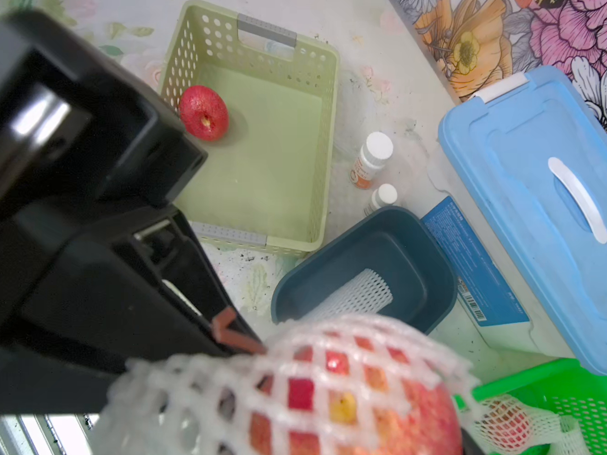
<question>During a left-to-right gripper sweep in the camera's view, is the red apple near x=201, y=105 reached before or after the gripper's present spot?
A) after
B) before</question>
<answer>B</answer>
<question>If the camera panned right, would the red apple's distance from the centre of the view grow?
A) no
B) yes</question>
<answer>B</answer>
